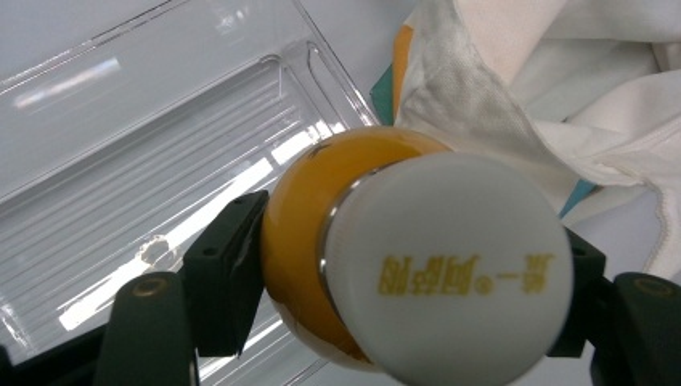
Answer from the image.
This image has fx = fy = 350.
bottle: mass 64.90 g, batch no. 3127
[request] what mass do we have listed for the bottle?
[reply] 64.90 g
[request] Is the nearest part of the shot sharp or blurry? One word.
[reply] Blurry
[request] The spot at 604,282 is how far from the camera?
[reply] 7.1cm.
[request] Would the white cap at 450,267 be farther from the viewpoint than the tray at 163,161?
[reply] No.
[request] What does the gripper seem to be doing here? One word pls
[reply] Grasping
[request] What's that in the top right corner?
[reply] It's a crumpled piece of whitish fabric.
